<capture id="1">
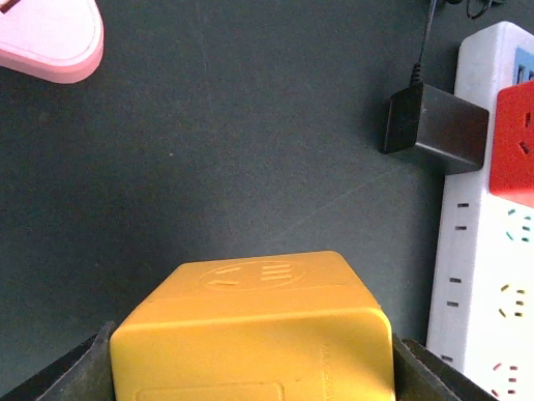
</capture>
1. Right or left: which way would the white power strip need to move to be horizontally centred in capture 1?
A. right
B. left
B
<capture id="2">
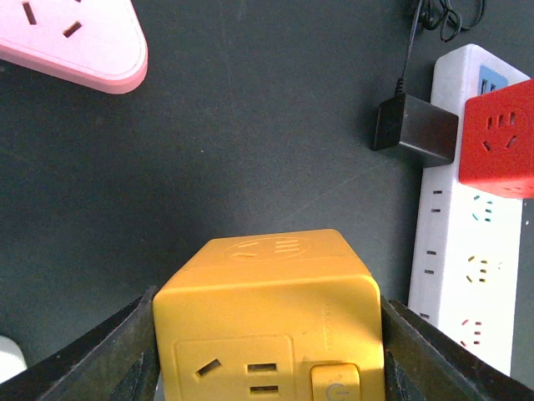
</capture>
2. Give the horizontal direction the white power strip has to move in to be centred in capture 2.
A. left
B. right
A
